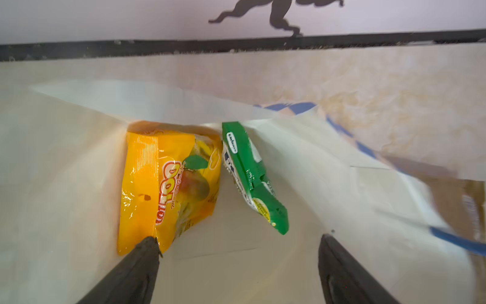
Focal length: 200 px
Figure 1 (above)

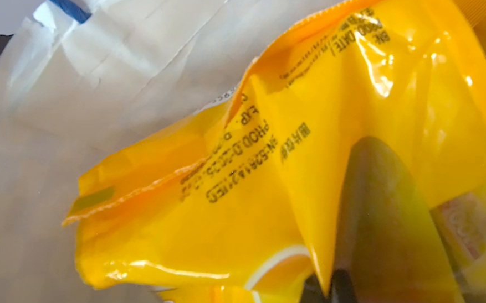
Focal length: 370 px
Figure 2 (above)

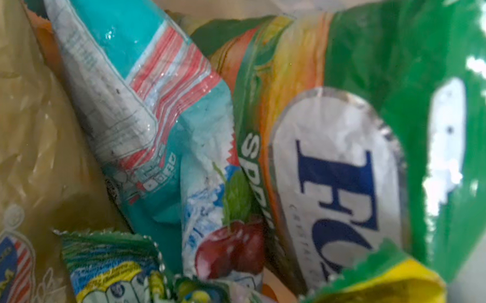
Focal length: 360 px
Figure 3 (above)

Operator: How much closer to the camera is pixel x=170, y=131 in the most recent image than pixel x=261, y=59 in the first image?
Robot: 28.2 centimetres
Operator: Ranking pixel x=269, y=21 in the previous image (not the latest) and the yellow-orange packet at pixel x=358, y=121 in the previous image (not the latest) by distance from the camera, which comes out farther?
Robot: pixel x=269, y=21 in the previous image (not the latest)
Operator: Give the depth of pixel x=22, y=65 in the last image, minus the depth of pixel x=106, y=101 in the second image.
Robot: -9.0 centimetres
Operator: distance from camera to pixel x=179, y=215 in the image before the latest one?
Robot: approximately 10.8 centimetres
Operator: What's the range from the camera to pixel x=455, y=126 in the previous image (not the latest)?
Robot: approximately 8.7 centimetres
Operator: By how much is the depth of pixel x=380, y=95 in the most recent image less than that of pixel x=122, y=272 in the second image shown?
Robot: 3.5 centimetres
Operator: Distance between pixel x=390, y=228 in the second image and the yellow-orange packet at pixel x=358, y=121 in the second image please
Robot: approximately 2.6 centimetres
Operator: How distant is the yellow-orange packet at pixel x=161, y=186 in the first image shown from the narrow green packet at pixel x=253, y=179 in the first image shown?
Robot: approximately 9.8 centimetres
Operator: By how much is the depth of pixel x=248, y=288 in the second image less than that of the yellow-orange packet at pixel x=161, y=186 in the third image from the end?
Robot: 11.4 centimetres
